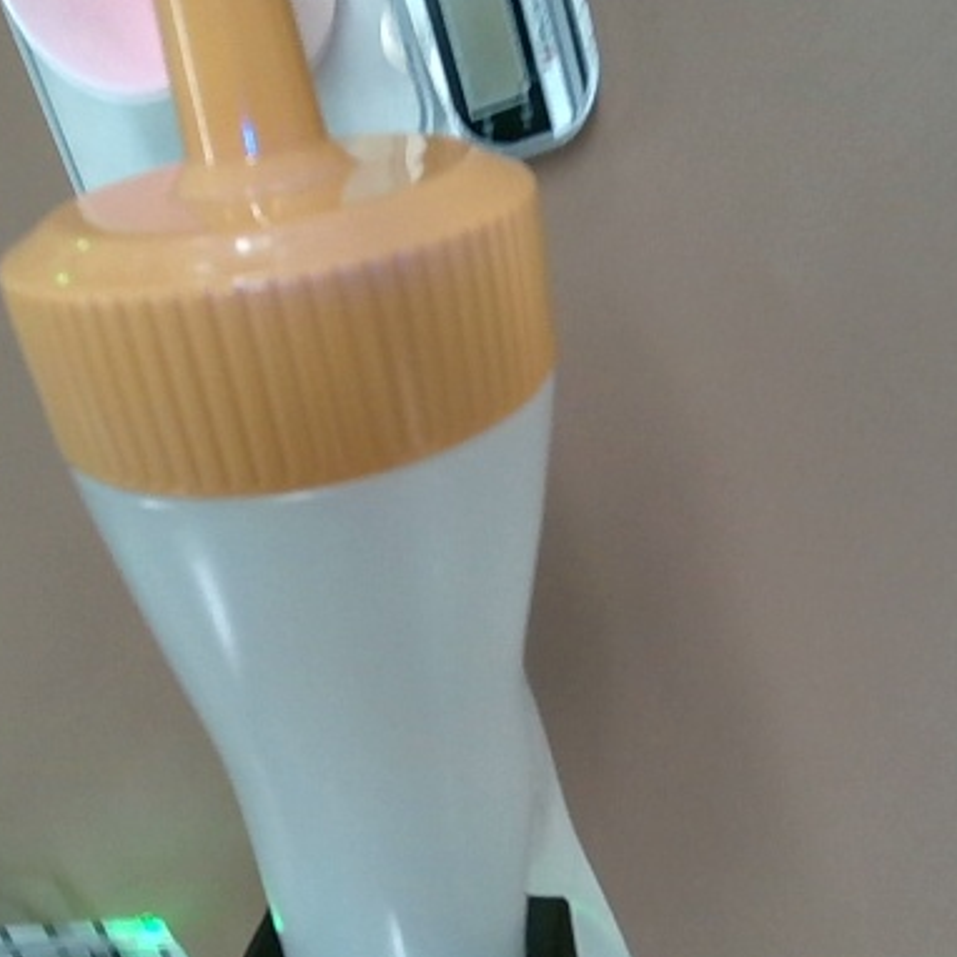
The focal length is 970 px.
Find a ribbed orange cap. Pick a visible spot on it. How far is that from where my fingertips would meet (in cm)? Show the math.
Where the fingertips would meet: at (425, 950), depth ≈ 16.4 cm
Ribbed orange cap: at (286, 311), depth ≈ 7.8 cm
Forward = object depth − fingertip depth = 7.8 − 16.4 = -8.6 cm
Right of the fingertips ≈ -0.6 cm
Down from the fingertips ≈ -8.3 cm
Total distance = √(forward² + right² + down²) = √((-8.6)² + (-0.6)² + (-8.3)²) = 12.0 cm
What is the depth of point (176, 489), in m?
0.085
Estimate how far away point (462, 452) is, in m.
0.092
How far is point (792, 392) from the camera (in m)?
0.362
